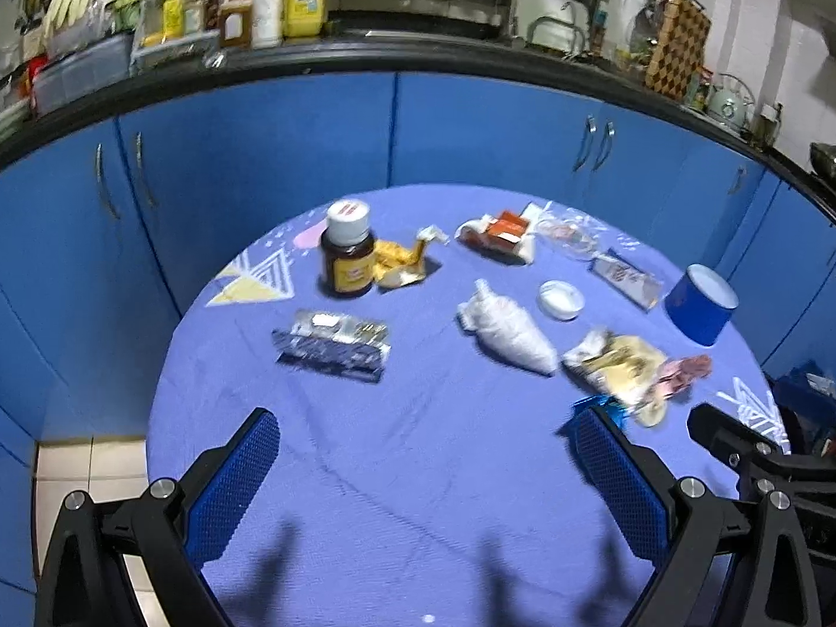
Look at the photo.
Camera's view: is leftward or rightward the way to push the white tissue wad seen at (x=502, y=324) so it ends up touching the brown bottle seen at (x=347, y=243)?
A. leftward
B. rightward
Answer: A. leftward
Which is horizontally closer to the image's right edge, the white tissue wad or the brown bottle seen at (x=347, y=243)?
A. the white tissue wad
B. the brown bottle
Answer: A. the white tissue wad
